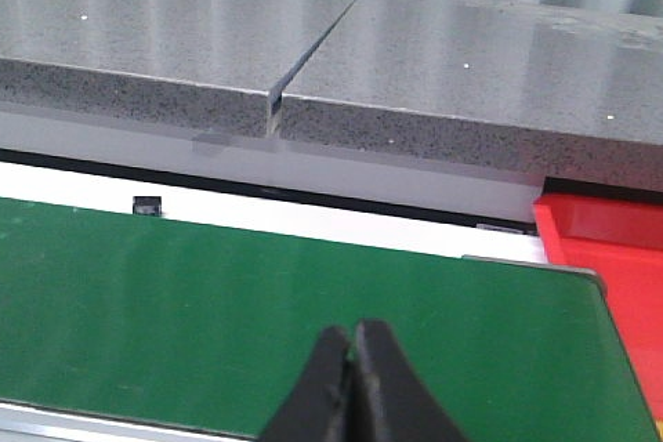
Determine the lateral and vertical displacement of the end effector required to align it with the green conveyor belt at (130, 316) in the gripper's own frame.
102 mm to the left, 89 mm down

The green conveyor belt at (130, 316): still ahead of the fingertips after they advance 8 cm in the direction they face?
yes

